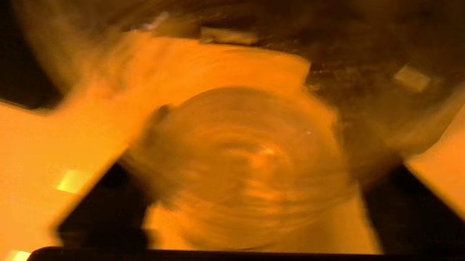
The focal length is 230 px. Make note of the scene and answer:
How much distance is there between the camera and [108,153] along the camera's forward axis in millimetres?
158

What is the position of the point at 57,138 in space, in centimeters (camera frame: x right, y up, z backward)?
(-12.2, -0.5, -16.1)

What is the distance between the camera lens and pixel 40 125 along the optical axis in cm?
16.4

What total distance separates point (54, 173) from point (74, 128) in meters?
0.033

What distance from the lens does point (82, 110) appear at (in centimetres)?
17.1

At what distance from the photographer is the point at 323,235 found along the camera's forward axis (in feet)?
0.440

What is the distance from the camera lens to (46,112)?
16.7 cm

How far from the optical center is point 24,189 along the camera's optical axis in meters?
0.142

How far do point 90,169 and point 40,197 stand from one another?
0.031 m

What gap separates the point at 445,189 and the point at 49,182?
24.1 centimetres

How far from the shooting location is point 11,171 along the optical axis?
14.7cm

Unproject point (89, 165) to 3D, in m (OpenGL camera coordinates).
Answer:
(-0.095, -0.022, -0.152)

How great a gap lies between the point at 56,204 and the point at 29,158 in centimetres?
4.0

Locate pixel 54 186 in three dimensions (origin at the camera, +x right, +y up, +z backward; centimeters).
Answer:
(-11.2, -3.4, -14.4)

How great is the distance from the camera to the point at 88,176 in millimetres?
150

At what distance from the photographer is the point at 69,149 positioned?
15.8 cm
